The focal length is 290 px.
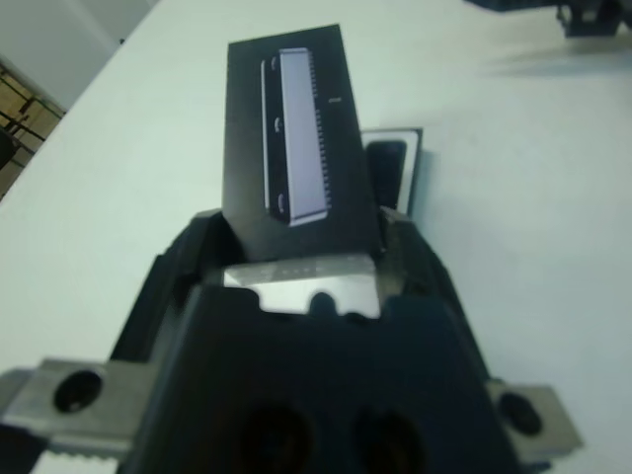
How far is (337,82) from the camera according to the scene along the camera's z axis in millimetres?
126

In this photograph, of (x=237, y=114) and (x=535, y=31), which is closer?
(x=237, y=114)

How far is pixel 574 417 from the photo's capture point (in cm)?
12.3

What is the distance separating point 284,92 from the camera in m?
0.129

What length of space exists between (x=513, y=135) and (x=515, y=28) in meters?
0.117

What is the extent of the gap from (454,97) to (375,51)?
101 millimetres

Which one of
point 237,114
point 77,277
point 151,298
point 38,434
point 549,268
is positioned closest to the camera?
point 38,434

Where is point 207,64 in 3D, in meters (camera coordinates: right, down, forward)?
(-0.121, -0.232, 0.387)

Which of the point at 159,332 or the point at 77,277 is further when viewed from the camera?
the point at 77,277

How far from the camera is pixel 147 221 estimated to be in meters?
0.285

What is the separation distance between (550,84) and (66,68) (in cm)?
228.8

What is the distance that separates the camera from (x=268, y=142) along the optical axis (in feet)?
0.393

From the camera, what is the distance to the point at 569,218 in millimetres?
159

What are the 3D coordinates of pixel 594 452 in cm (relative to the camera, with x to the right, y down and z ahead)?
(12.5, 9.1, 11.5)

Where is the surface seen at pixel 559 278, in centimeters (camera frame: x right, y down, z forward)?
(13.4, 2.1, 14.8)

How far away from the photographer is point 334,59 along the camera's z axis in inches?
5.19

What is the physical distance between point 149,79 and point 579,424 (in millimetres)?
561

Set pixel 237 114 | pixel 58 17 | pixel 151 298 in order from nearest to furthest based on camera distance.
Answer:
1. pixel 151 298
2. pixel 237 114
3. pixel 58 17

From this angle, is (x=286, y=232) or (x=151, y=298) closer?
(x=151, y=298)

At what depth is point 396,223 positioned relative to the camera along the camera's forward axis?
0.311 feet

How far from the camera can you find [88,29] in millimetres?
1646

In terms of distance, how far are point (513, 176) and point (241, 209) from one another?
6.79 inches

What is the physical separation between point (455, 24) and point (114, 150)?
1.324ft
